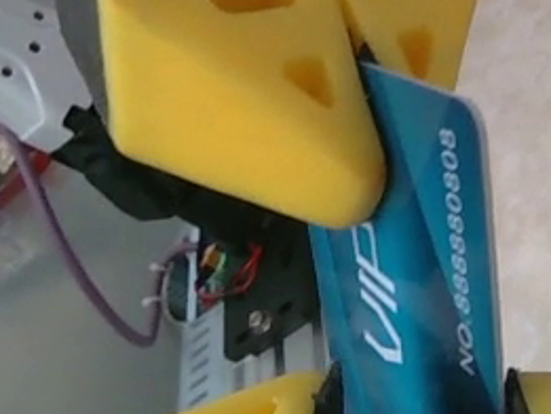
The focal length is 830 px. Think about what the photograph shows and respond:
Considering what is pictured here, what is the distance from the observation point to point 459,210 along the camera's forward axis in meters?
0.082

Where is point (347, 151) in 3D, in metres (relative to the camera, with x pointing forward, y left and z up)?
(0.094, -0.008, 0.006)

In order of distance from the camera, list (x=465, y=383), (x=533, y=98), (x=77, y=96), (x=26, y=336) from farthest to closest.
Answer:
1. (x=26, y=336)
2. (x=77, y=96)
3. (x=533, y=98)
4. (x=465, y=383)

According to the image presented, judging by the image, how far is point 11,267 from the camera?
85.2 centimetres

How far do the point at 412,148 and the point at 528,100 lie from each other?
1.165 feet

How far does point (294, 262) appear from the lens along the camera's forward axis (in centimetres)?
49.7

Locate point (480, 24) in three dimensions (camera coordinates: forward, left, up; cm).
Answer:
(47.9, -12.2, 10.9)

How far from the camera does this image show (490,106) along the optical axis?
441 mm

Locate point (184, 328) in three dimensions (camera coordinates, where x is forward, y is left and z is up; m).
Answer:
(0.573, 0.056, -0.077)

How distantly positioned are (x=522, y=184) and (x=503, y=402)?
0.329m

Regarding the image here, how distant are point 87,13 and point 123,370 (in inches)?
20.86

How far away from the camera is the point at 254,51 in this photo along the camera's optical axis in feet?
0.301

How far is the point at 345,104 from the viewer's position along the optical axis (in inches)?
3.68

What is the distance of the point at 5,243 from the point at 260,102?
0.827 meters

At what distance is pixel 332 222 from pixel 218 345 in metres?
0.439

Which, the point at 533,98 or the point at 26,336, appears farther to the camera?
the point at 26,336

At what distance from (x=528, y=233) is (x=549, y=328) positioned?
50 mm

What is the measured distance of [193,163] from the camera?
0.353ft

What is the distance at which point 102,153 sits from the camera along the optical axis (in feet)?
1.539

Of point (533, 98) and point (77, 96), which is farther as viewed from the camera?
point (77, 96)

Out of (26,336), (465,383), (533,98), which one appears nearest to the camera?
(465,383)

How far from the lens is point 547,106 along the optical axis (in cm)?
40.8

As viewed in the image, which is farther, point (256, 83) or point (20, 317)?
point (20, 317)
